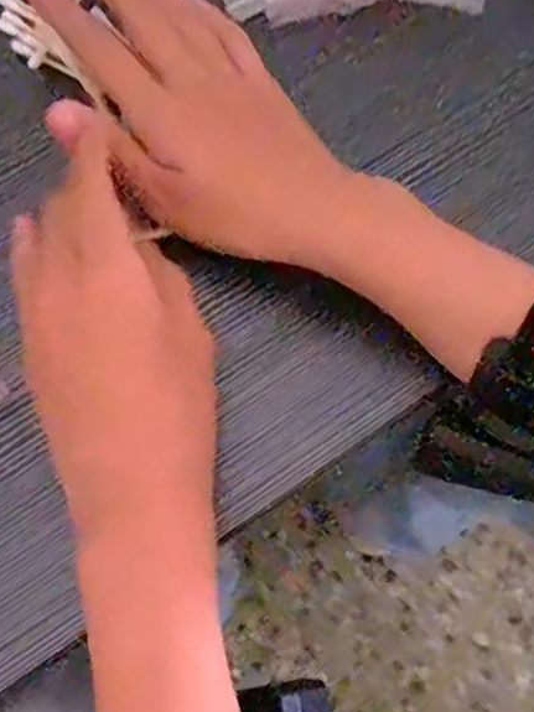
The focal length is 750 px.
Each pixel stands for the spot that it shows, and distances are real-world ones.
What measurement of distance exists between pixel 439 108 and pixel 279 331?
5.10 inches

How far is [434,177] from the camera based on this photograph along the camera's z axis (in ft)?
1.144

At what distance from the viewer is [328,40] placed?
354 mm

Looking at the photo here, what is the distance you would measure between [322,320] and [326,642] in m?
0.519

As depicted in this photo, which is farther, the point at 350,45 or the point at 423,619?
the point at 423,619

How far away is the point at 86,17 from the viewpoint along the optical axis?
1.041ft

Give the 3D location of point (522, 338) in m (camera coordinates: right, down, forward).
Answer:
(0.090, -0.005, 0.272)

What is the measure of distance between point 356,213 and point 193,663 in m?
0.172

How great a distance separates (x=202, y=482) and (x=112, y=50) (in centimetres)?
18.0

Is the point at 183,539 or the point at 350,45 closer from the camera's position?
the point at 183,539

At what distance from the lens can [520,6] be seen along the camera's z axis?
1.179 feet

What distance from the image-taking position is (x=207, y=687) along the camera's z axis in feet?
0.769

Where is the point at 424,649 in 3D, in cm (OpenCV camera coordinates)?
(15.8, 29.6, 73.3)

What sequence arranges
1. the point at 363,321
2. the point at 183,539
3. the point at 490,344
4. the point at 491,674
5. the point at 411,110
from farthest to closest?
the point at 491,674
the point at 411,110
the point at 363,321
the point at 490,344
the point at 183,539

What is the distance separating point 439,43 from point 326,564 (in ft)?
1.749

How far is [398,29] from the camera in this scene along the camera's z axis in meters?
0.354

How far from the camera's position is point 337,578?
751 millimetres

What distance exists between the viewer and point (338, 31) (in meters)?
0.355

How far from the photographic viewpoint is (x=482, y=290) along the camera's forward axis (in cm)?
27.8

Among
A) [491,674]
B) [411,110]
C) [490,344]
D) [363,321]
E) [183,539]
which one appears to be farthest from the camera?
[491,674]

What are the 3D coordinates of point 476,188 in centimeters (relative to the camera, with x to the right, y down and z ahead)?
(9.1, -7.1, 34.4)

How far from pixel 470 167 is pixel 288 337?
117mm

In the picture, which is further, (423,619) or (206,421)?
(423,619)
